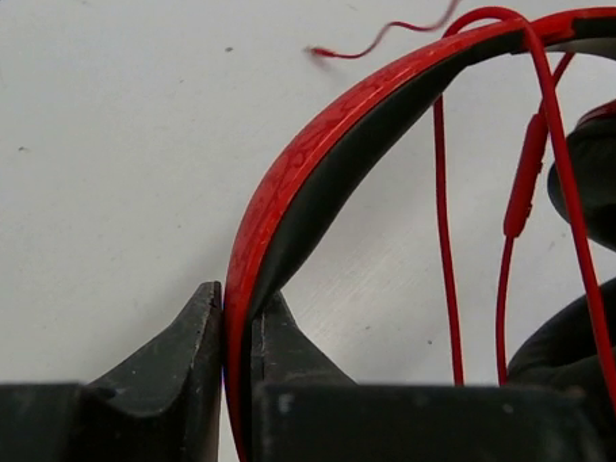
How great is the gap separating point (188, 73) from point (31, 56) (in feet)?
0.51

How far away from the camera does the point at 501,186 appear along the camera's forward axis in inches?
17.46

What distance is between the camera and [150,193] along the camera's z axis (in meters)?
0.43

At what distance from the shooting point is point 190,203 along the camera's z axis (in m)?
0.43

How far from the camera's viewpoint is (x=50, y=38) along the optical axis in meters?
0.49

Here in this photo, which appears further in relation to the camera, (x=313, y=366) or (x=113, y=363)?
(x=113, y=363)

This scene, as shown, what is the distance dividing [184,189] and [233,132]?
0.07 m

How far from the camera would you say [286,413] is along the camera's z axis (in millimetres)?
32

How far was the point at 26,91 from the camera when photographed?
1.537 feet

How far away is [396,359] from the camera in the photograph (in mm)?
384

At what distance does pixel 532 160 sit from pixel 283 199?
7.3cm

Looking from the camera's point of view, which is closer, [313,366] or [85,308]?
[313,366]

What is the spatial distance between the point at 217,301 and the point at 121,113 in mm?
386

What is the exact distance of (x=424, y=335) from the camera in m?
0.39

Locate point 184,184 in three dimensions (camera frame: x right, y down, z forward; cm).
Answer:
(-10.3, -3.8, 43.5)

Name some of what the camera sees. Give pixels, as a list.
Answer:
- thin red cord (442,207)

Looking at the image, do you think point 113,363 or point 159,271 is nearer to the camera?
point 113,363

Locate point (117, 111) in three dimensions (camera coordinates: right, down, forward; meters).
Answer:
(-0.171, -0.106, 0.463)
